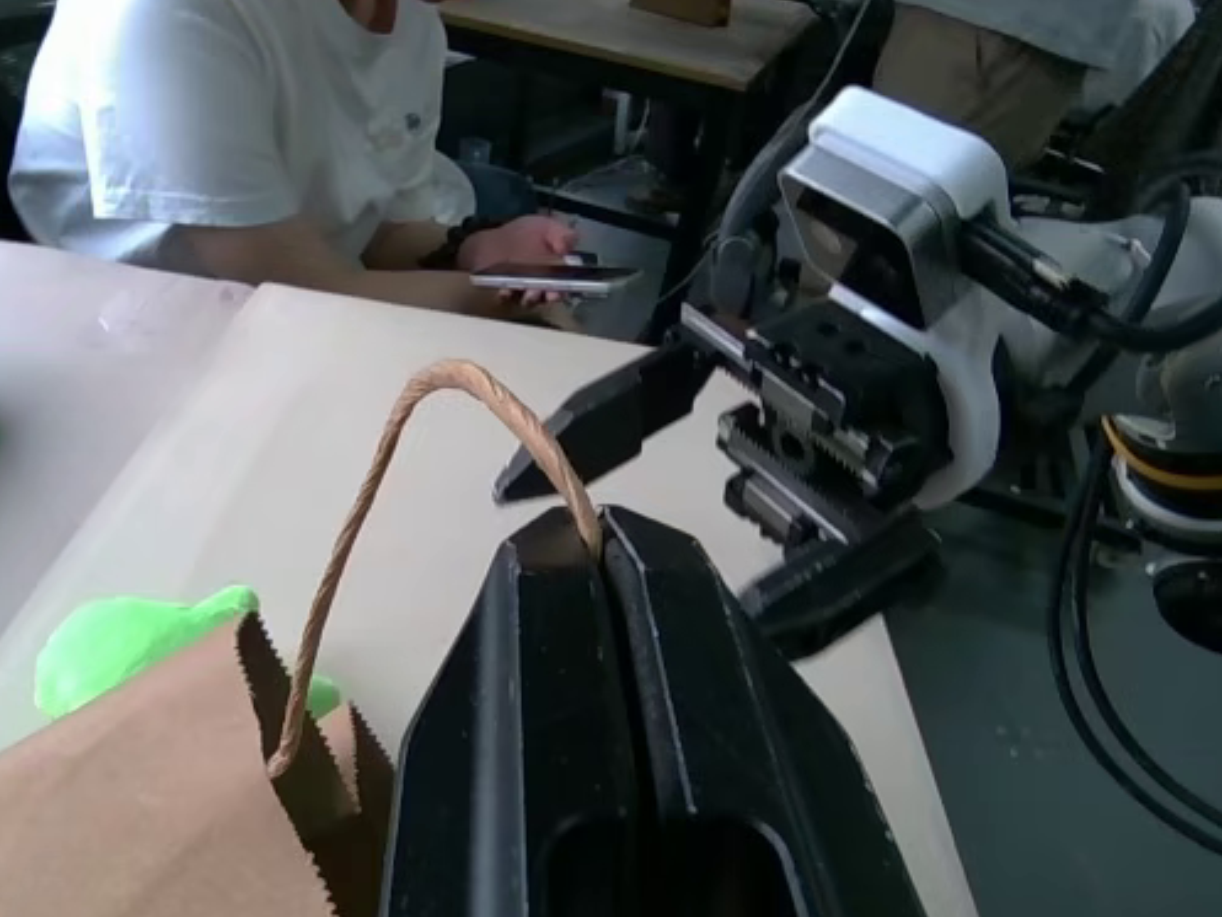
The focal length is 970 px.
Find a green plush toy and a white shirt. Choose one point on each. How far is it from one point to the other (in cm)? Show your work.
Green plush toy: at (106, 642), depth ≈ 30.1 cm
White shirt: at (205, 89), depth ≈ 72.2 cm
Offset across the image ≈ 36.7 cm
Depth offset = 72.2 - 30.1 = 42.1 cm
Total distance = √(offset across the image² + depth offset²) = √(36.7² + 42.1²) = 55.9 cm
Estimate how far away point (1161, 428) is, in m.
0.293
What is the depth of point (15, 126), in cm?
83.5
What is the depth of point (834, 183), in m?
0.221
